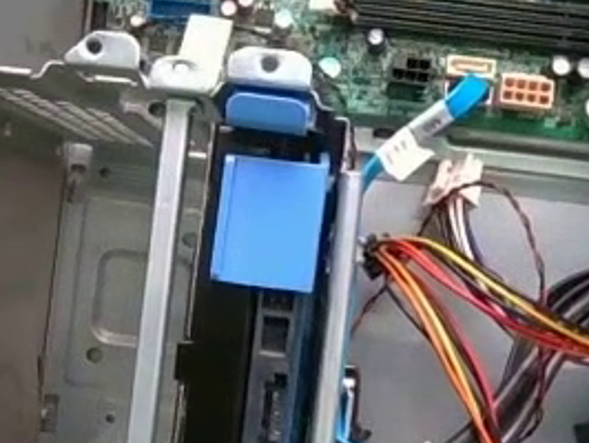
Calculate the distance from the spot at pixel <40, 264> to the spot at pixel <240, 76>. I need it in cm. ~16.1 centimetres
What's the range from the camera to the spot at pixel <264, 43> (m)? 0.318 metres, roughly.
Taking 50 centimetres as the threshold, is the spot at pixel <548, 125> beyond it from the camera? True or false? false
